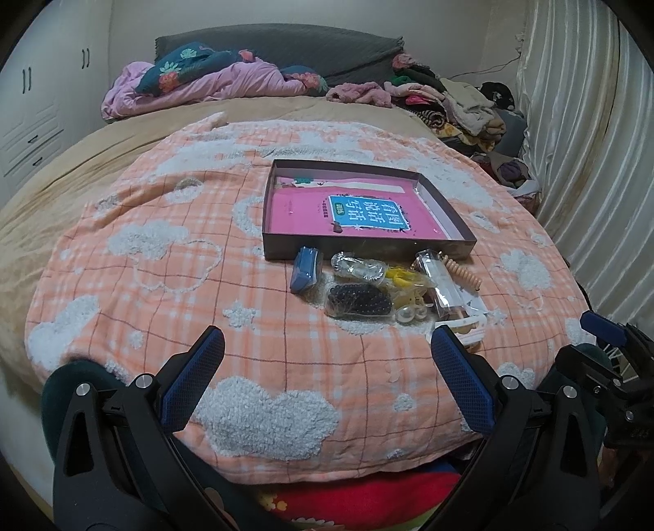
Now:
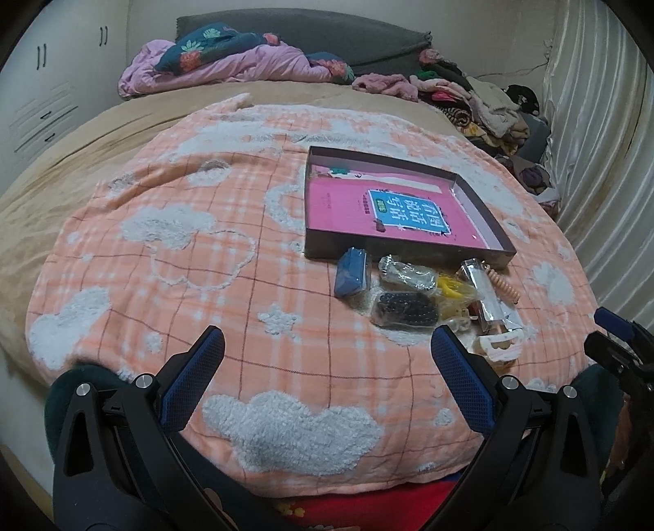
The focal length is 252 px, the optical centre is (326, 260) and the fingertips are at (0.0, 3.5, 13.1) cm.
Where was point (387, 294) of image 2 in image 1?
[337, 286]
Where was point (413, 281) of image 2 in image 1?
[361, 273]
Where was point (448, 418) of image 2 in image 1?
[408, 403]
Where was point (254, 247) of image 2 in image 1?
[221, 253]
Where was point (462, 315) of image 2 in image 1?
[416, 303]
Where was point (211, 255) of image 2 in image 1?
[184, 262]
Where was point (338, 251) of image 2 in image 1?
[295, 252]
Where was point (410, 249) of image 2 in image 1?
[366, 246]
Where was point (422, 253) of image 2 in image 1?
[376, 248]
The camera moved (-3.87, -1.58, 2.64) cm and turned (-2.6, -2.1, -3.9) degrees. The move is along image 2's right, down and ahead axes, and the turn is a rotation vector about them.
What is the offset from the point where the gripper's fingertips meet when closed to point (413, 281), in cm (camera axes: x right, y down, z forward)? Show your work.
In image 1: (361, 273)
Lens distortion: too large to triangulate
Depth: about 23.9 cm
Right of the camera: about 8.6 cm
Down from the camera: about 2.1 cm
Offset = (right, down, depth) - fingertips = (8.6, 2.1, 23.9) - (0.0, 3.5, 13.1) = (8.6, -1.4, 10.8) cm
Between the fingers? no
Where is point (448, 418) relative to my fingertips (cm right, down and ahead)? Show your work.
In image 1: (408, 403)
Lens distortion: too large to triangulate
Depth: about 18.6 cm
Right of the camera: about 11.7 cm
Down from the camera: about 15.2 cm
Offset = (right, down, depth) - fingertips = (11.7, 15.2, 18.6) - (0.0, 3.5, 13.1) = (11.7, 11.7, 5.5) cm
Between the fingers? no
